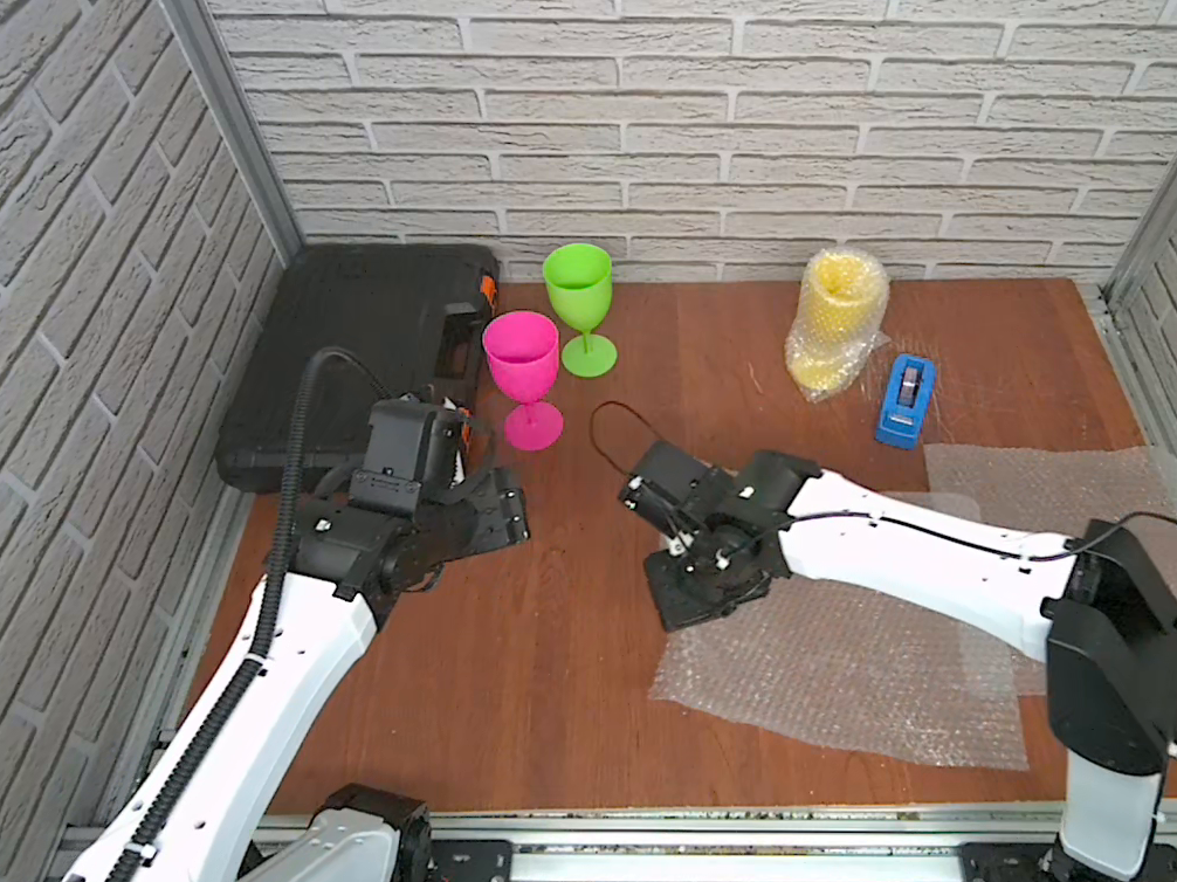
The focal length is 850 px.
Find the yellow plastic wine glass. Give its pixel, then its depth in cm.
(840, 319), 100.1 cm
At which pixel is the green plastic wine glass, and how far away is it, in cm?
(580, 277), 104.0 cm
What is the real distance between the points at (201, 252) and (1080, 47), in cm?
105.0
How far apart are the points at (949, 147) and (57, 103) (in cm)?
96.3
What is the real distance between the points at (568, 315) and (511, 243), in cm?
23.1
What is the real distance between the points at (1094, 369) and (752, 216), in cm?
50.8
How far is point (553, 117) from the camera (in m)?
1.061
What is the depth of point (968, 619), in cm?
51.3
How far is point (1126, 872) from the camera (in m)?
0.621
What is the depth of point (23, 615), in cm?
71.9
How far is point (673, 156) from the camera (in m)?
1.105
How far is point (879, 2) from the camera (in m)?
0.942
